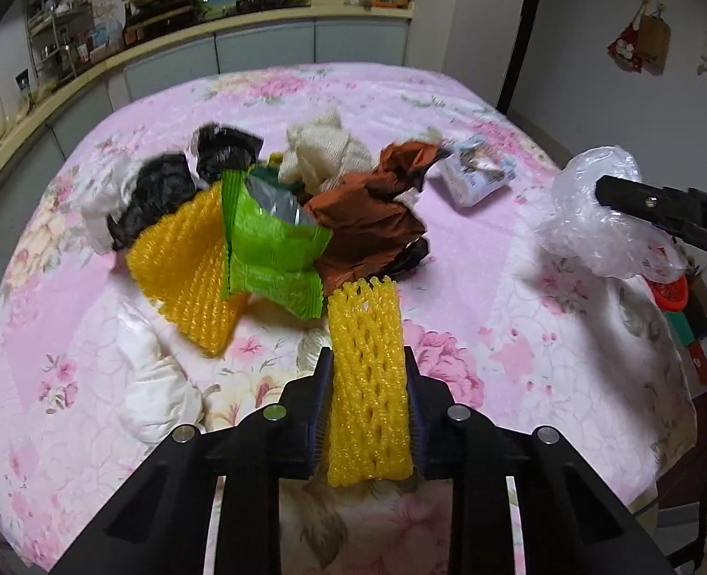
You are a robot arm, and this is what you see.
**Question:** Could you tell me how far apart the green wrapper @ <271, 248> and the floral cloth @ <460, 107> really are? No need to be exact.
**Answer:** 35cm

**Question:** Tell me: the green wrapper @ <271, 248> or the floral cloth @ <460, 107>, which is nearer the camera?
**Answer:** The green wrapper

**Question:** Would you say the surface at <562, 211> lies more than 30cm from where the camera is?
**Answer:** Nope

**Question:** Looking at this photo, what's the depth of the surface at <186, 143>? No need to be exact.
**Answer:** 26cm

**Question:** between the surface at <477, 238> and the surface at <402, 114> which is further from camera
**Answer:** The surface at <402, 114>

